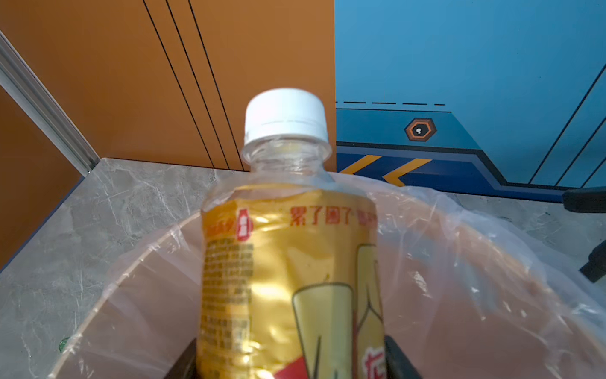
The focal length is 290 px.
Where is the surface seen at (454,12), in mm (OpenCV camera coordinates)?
(177, -196, 345)

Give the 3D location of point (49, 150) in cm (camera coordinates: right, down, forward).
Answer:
(-57.2, -8.3, 62.6)

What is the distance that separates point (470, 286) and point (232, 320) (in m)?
0.125

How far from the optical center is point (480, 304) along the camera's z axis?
5.56 inches

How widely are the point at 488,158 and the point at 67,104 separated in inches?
32.28

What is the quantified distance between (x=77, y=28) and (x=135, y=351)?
533 mm

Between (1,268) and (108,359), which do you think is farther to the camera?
(1,268)

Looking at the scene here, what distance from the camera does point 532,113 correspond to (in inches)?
16.23

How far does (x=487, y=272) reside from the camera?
0.445 feet

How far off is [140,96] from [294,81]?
308 mm

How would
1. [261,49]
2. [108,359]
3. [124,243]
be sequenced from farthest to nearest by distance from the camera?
[124,243] → [261,49] → [108,359]

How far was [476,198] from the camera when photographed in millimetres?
507

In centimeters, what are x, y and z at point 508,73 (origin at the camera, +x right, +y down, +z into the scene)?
(26.5, -14.1, 38.2)

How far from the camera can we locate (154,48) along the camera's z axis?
0.458 metres

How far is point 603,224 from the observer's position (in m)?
0.454

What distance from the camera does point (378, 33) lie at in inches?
14.86

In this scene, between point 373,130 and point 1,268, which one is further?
point 1,268

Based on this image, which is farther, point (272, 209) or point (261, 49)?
point (261, 49)

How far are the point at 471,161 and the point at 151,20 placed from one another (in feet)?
1.800

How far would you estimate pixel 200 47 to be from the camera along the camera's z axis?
0.441 m

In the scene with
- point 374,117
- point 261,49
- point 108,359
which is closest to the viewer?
point 108,359

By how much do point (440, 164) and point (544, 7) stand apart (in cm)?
23.4

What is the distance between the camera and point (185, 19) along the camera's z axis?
0.413 meters
